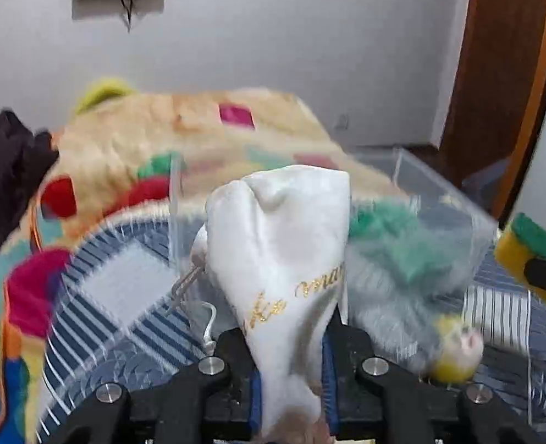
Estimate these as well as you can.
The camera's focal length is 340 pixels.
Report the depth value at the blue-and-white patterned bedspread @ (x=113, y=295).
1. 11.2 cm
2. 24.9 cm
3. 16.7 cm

2

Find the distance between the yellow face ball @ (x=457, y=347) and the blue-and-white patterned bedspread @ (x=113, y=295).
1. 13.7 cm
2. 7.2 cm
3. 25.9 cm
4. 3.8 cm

3

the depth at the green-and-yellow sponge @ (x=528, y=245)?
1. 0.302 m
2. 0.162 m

2

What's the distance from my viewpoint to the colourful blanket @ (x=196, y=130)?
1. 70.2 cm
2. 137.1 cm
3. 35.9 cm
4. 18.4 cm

1

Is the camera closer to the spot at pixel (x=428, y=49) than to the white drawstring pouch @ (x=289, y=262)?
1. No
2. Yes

1

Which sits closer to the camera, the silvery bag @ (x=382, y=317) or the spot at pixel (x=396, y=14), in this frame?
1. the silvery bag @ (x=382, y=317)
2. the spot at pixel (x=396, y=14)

1

